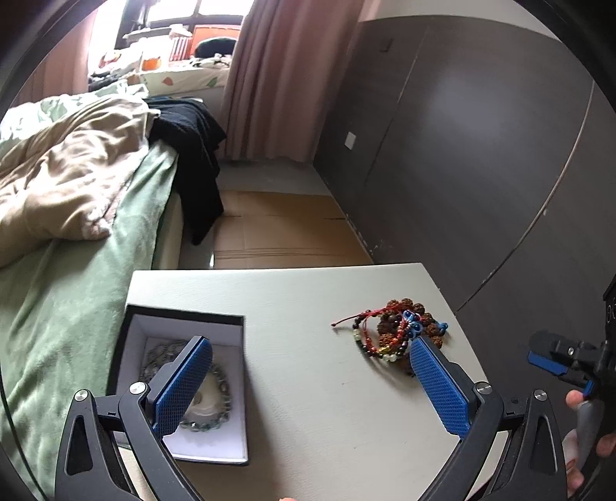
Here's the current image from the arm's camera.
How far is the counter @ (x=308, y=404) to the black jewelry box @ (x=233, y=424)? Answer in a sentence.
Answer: In the real scene, the counter @ (x=308, y=404) and the black jewelry box @ (x=233, y=424) are separated by 0.071 m, point to point.
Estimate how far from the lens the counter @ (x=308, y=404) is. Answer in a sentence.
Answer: Looking through the camera, the counter @ (x=308, y=404) is about 0.194 m away.
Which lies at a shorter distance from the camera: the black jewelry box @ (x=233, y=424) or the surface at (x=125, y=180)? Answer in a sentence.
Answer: From the camera's viewpoint, the closer of the black jewelry box @ (x=233, y=424) and the surface at (x=125, y=180) is the black jewelry box @ (x=233, y=424).
